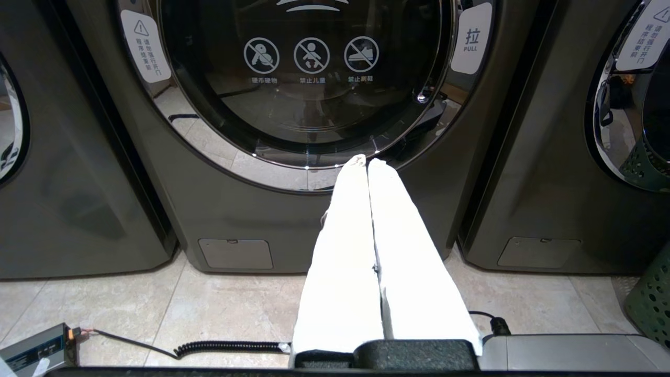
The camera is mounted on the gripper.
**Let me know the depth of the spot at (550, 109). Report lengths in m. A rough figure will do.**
roughly 0.58 metres

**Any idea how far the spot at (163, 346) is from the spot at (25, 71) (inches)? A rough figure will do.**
roughly 23 inches

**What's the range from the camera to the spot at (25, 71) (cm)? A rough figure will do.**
roughly 53 centimetres

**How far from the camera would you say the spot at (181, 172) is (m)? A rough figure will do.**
roughly 0.64 metres

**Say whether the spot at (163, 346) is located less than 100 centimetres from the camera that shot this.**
yes

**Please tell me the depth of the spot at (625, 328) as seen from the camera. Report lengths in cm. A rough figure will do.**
roughly 77 centimetres

